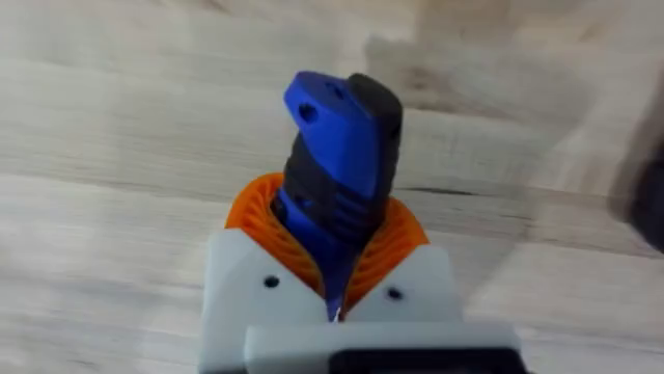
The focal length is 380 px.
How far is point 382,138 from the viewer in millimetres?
163

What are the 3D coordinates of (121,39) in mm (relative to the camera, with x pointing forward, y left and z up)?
(265, 150, 100)

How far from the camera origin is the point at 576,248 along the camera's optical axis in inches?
12.04

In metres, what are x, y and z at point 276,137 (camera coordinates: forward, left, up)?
(0.286, 0.045, 0.034)

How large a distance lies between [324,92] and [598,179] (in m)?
0.237

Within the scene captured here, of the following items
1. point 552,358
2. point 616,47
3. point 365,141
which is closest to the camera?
point 365,141

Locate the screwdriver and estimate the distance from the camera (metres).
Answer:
(339, 156), 0.164 metres

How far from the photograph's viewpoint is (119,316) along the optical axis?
13.90 inches

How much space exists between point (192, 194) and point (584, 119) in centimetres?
30.0

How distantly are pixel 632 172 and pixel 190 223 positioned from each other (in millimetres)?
346

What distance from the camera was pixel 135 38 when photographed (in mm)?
265

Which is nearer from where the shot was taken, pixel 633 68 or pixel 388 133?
pixel 388 133

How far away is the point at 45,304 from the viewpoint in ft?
1.160

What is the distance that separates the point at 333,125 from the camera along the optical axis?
162 millimetres

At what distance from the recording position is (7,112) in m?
0.291

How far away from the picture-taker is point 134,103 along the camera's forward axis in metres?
0.282

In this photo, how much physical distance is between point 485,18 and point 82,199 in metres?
0.337

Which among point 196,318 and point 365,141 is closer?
point 365,141
